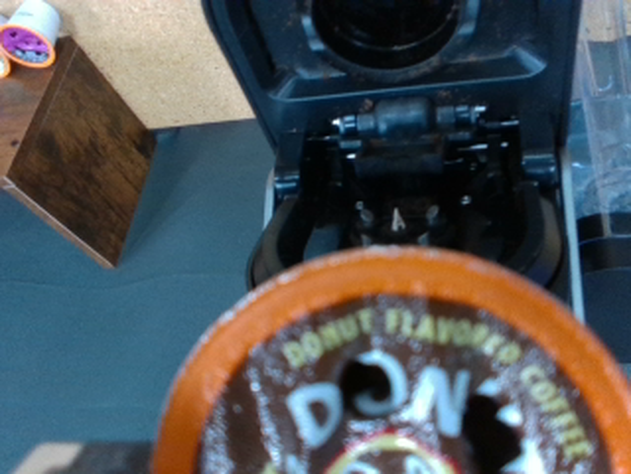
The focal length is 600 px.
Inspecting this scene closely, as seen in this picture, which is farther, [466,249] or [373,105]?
[373,105]

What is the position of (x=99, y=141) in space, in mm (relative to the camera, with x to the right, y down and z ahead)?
(-230, -96, 616)

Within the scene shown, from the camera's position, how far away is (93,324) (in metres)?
0.581

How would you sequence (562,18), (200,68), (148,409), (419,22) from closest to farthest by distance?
(562,18)
(419,22)
(148,409)
(200,68)

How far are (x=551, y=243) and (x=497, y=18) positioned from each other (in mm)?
77

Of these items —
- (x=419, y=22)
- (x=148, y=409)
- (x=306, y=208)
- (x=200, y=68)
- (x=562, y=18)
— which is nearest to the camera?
(x=562, y=18)

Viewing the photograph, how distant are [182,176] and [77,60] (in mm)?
151

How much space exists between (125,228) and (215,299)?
164 mm

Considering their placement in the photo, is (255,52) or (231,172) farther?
(231,172)

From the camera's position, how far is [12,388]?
1.845 feet

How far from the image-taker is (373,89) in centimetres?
22.6

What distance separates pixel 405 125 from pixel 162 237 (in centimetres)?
43.6

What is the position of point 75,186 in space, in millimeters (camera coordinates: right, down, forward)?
(-239, -47, 581)

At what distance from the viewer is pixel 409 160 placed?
0.694 ft

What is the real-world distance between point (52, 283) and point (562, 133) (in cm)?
54.8

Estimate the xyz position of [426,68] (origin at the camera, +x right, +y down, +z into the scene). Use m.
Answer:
(0.035, -0.059, 0.212)

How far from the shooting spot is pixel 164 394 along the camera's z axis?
508 mm

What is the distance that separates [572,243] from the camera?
208mm

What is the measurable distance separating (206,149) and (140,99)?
3.39 inches

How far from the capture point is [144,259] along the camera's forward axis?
60.7 centimetres

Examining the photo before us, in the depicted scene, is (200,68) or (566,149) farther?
(200,68)

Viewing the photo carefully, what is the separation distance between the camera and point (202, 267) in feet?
1.879

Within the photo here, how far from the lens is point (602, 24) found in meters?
0.362
